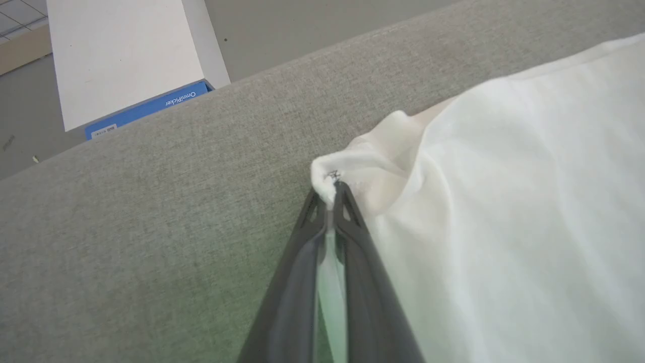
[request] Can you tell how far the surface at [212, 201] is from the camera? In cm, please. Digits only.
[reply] 11.2
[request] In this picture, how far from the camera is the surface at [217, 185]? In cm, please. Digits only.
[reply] 11.4
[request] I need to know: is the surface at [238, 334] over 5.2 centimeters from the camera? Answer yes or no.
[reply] yes
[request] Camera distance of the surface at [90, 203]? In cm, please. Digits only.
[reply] 11.6
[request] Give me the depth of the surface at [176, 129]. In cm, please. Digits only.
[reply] 12.3
